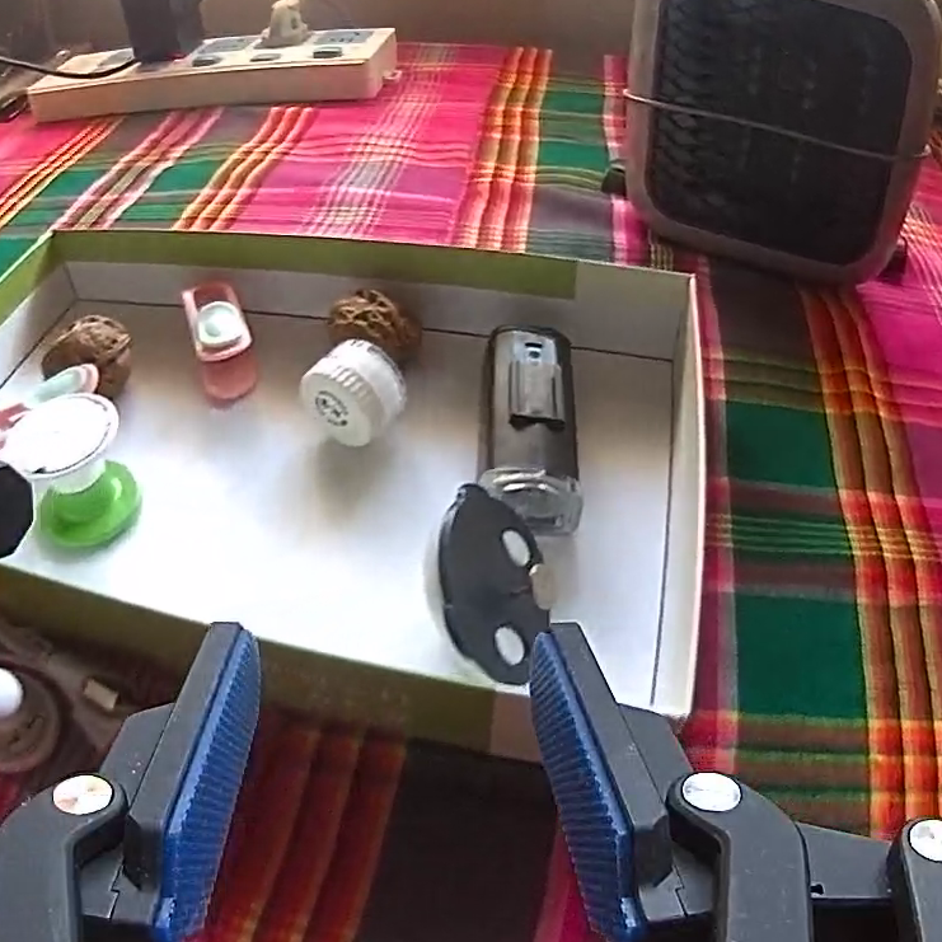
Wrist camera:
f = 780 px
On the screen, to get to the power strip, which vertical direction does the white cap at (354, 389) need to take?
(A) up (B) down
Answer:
(A)
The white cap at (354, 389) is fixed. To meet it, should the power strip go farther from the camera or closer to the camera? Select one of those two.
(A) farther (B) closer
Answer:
(B)
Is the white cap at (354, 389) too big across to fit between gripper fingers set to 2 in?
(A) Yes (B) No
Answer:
(B)
